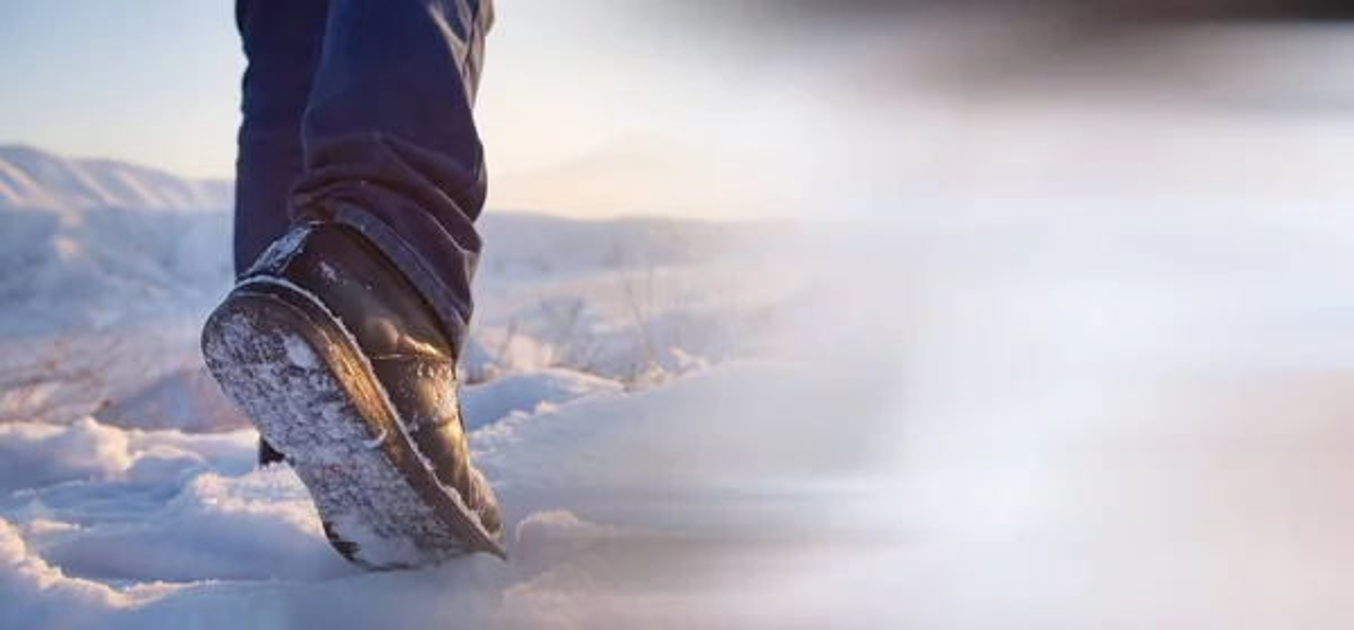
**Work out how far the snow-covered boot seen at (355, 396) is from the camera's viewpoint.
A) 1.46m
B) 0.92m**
A

